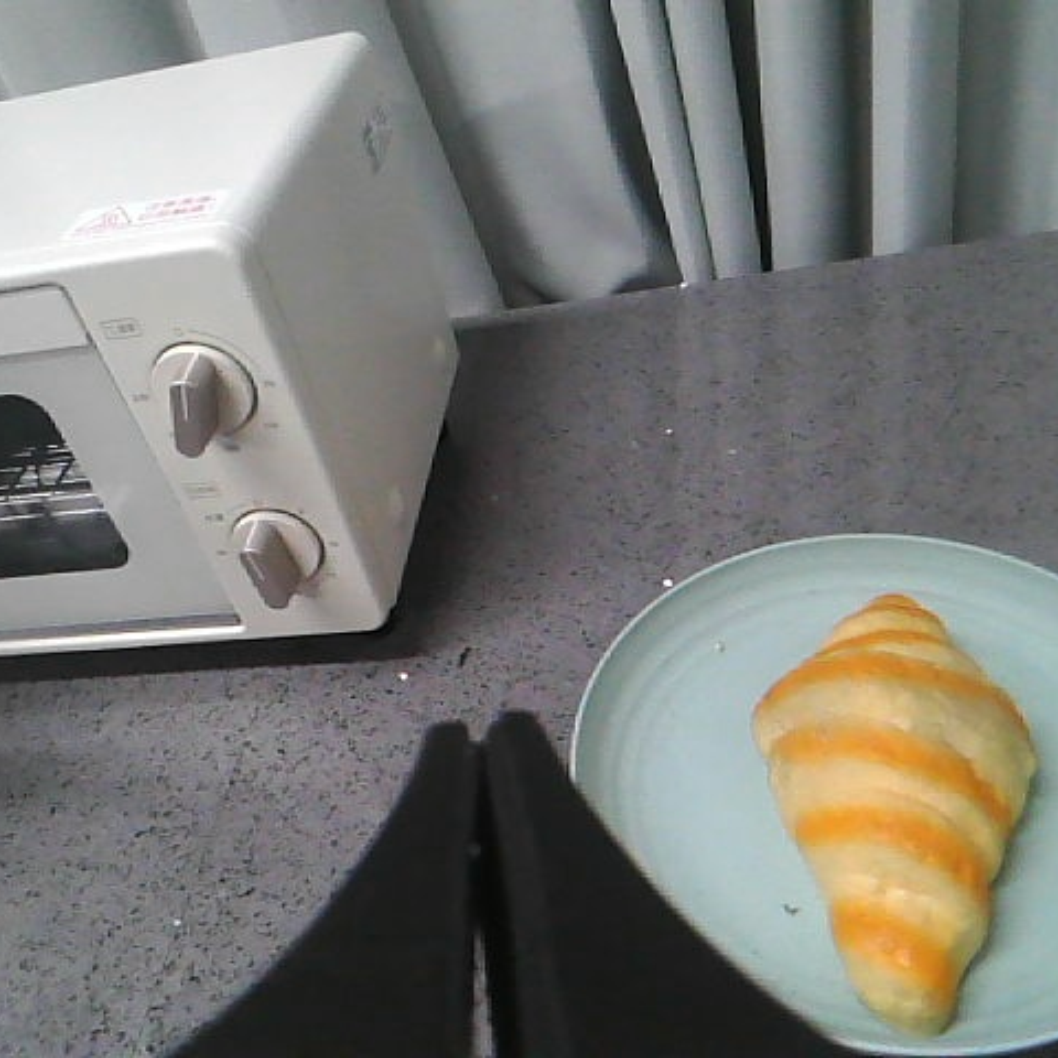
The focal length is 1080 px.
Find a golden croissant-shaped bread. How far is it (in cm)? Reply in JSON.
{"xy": [900, 754], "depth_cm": 32.4}
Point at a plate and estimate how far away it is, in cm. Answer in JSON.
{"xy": [664, 759], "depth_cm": 39.2}
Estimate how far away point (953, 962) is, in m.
0.30
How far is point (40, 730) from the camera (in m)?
0.49
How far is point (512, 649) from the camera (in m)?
0.46
